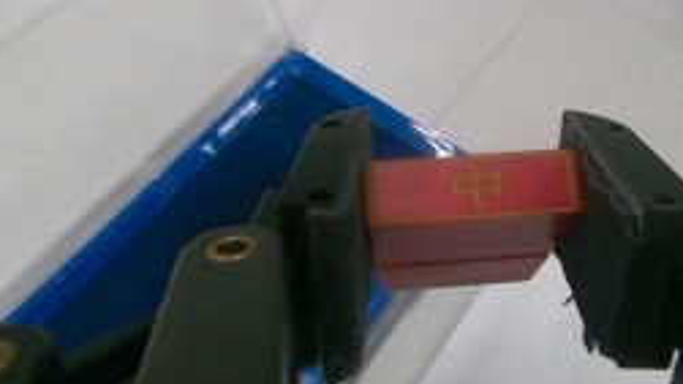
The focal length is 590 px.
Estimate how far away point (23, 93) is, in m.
0.212
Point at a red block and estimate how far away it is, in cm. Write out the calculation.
Pixel: (469, 213)
Opposite edges: (371, 226), (577, 213)
Span in the image = √((577 - 371)² + (226 - 213)²) = 206 px
Physical span ≈ 3.4 cm
Depth = focal length · physical span / span in the image = 590 · 3.4 / 206 = 9.7 cm
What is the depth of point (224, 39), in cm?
23.3
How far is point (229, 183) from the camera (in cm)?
18.9
